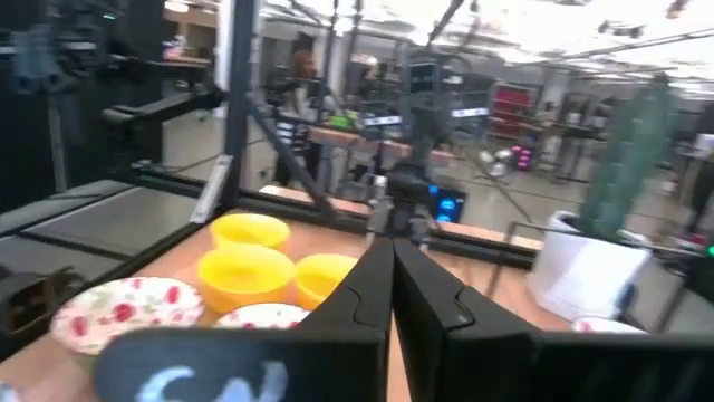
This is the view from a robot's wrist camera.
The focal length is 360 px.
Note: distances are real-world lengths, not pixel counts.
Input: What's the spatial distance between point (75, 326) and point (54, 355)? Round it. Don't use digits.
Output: Five centimetres.
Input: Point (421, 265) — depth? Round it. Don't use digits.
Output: Nine centimetres.
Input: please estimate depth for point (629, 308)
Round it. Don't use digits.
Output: Fifty-nine centimetres.
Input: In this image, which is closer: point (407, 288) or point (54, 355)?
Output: Point (407, 288).
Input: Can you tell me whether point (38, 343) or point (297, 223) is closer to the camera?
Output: Point (38, 343).
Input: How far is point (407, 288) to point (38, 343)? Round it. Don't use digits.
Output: Fifty centimetres.
